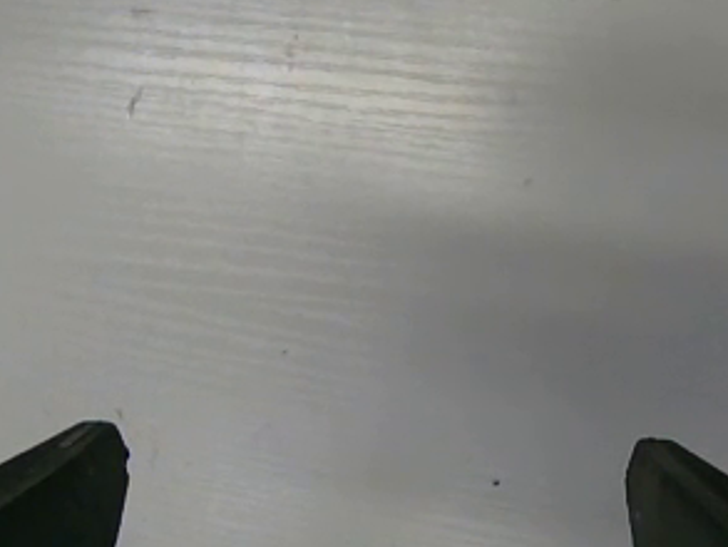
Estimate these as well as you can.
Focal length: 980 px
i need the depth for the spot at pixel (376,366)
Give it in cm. 30 cm
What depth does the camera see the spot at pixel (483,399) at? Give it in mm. 293 mm
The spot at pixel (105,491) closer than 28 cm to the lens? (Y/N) Y
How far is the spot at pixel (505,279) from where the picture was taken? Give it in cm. 29 cm
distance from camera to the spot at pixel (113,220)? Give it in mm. 305 mm
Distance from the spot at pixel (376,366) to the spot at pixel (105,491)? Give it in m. 0.16 m
